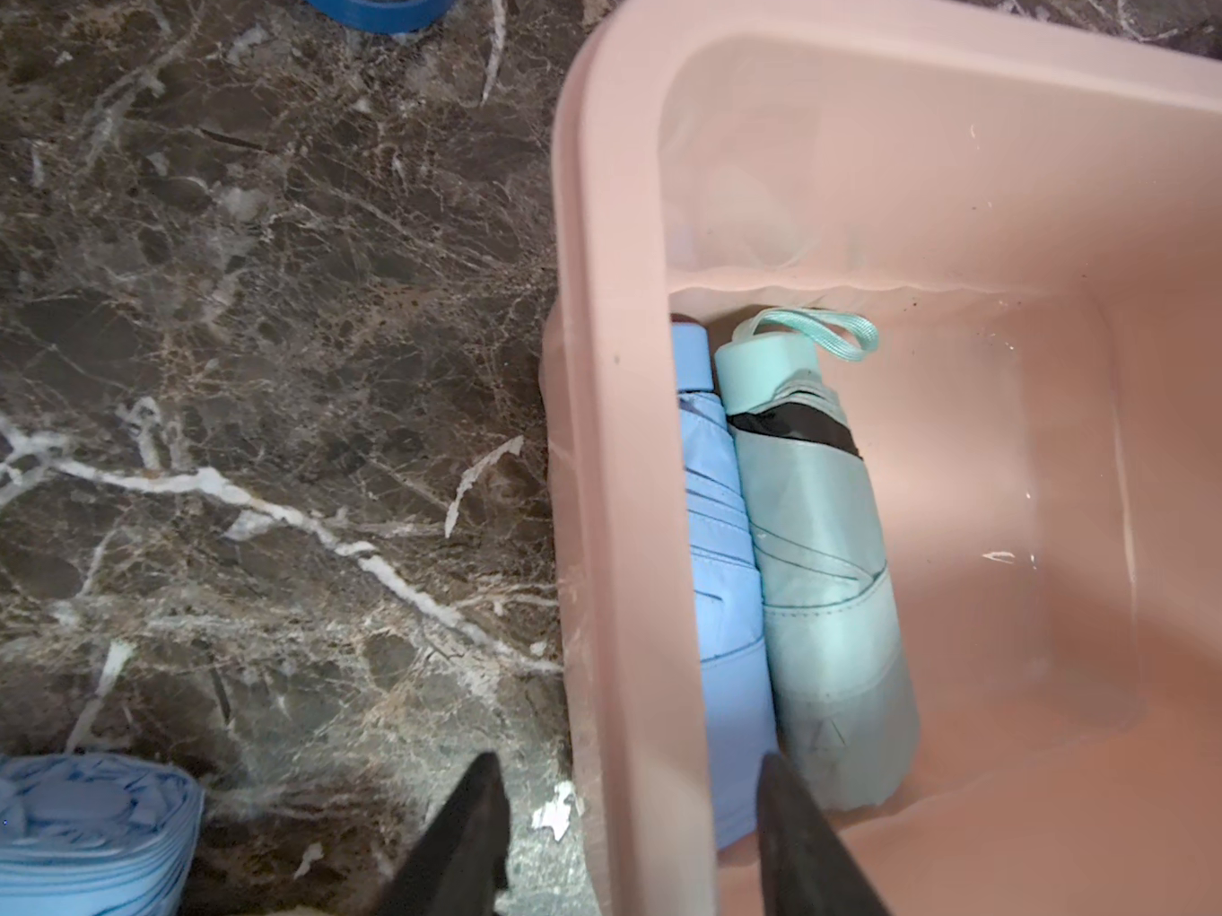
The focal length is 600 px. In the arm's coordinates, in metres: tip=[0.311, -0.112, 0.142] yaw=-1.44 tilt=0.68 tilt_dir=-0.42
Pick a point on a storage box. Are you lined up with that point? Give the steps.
Storage box: at (614, 375)
Going straight down, the gripper lands at: (630, 785)
Offset right in the image ≈ -0.010 m
Offset up in the image ≈ 0.057 m
Image right, in the arm's axes = (cos(yaw), sin(yaw)) = (cos(-1.44), sin(-1.44)) = (0.130, -0.991)
Image up, in the arm's axes = (-sin(yaw), cos(yaw)) = (0.991, 0.130)
Move = offset right · image right + offset up · image up = -0.010 · (0.130, -0.991) + 0.057 · (0.991, 0.130) = (0.055, 0.017) m
New position = tip + move = (0.311, -0.112) + (0.055, 0.017) = (0.366, -0.095) m
Length of the move = √(0.055² + 0.017²) = 0.058 m
Lined up (within 0.02 m)? 0.058 ≥ 0.02, so no
